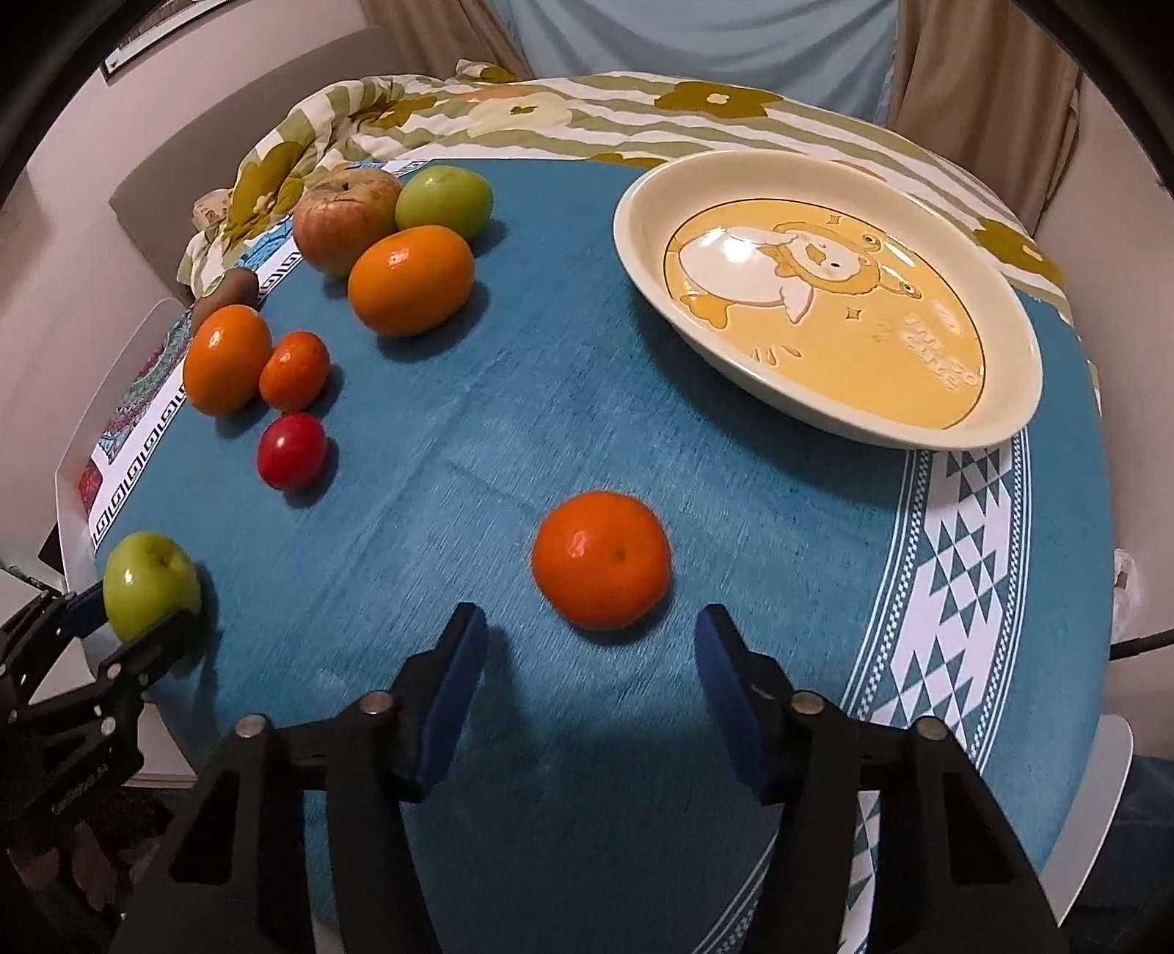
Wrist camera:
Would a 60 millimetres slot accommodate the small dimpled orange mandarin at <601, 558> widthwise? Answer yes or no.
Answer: yes
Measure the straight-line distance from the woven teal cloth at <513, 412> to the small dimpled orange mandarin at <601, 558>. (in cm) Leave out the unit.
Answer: 7.8
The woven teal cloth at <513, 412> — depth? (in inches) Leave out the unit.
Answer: 6.4
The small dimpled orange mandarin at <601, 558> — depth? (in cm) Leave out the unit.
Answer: 10.8
